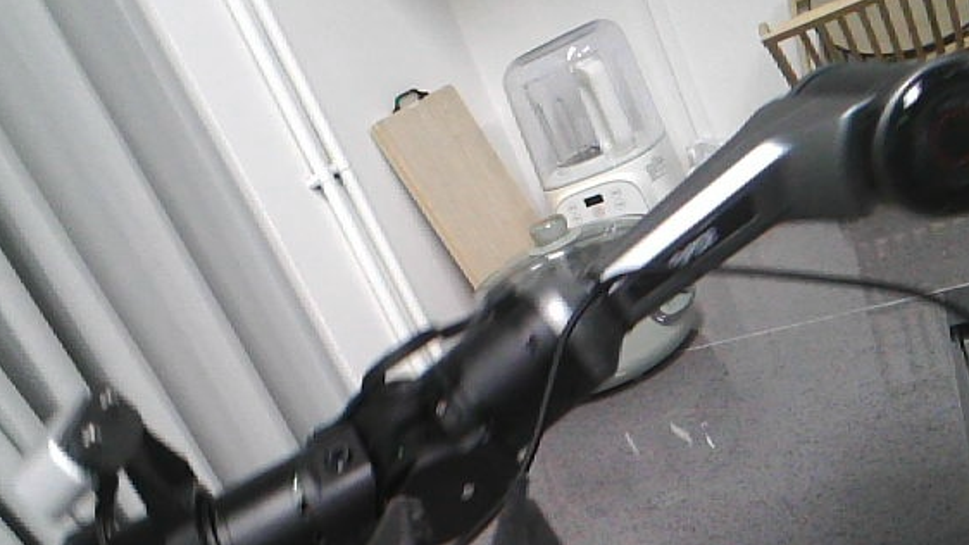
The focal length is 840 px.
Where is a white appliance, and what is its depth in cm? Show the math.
Position in the image: (599, 126)
Endpoints: (530, 152), (652, 101)
Apparent size = sqrt((652 - 530)^2 + (152 - 101)^2) = 132 px
Real size ≈ 20.4 cm
Depth = focal length * real size / apparent size = 840 * 20.4 / 132 = 129.8 cm
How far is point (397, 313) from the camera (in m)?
1.133
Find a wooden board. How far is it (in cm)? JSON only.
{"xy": [452, 173], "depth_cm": 130.1}
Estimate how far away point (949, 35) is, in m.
1.044
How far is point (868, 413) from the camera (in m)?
0.710
